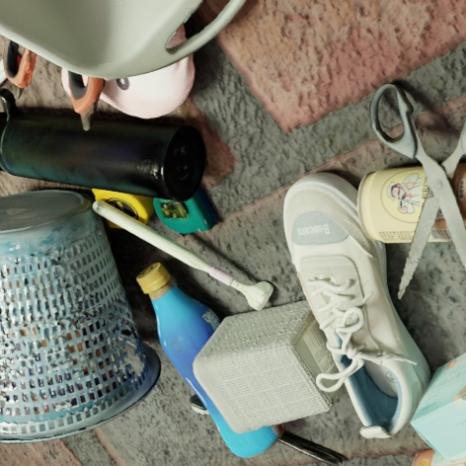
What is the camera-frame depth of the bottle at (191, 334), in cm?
91.3
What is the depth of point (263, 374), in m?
0.802
